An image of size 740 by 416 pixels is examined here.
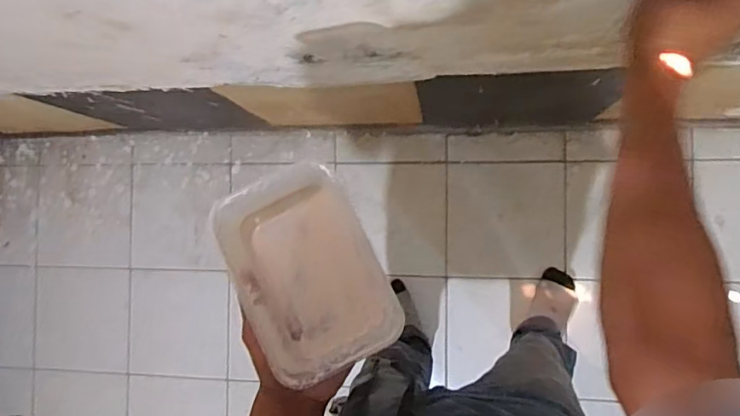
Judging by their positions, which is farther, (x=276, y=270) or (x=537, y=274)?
(x=537, y=274)

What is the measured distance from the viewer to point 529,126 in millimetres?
1383

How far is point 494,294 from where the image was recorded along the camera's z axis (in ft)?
4.58

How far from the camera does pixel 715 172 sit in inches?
50.85

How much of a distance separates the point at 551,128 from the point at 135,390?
1336mm

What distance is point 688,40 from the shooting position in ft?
1.38

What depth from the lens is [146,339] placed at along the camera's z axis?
5.011 feet

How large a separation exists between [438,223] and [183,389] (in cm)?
86.0

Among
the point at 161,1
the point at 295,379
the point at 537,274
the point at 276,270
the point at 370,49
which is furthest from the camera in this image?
the point at 537,274

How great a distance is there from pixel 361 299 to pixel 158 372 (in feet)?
4.14

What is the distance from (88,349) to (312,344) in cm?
132.6

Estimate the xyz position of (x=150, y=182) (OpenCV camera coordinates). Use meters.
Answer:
(-0.619, -0.071, 1.521)

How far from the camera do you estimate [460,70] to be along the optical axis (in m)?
0.89

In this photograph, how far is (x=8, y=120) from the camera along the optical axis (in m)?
1.39

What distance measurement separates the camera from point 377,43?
769 millimetres

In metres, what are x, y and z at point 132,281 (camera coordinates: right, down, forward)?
(-0.671, 0.208, 1.523)

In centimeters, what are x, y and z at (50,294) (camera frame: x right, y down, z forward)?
(-91.4, 24.8, 154.4)

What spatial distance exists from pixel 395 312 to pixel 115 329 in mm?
1308

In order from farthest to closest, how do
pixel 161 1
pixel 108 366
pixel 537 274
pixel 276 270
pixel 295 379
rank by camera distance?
pixel 108 366
pixel 537 274
pixel 161 1
pixel 276 270
pixel 295 379

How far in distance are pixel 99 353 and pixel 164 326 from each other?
7.67 inches

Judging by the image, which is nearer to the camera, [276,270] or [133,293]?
[276,270]

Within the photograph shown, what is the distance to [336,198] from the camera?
48.8 cm

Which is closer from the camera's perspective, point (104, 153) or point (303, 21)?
point (303, 21)
